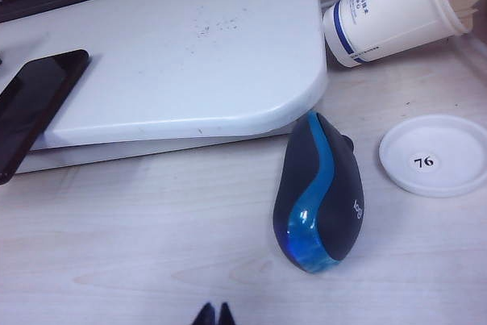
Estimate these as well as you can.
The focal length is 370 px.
(1) Move the jaws to point at the white paper cup at column 396, row 13: how far each way?
Solution: right 4.1 inches, up 1.5 inches
(2) need to line the fingers up with the phone at column 31, row 100, which way, left or right?
Solution: left
(3) how much do we shift the wrist sideways to center the fingers on the small white round lid at column 435, row 155
Solution: right 4.9 inches
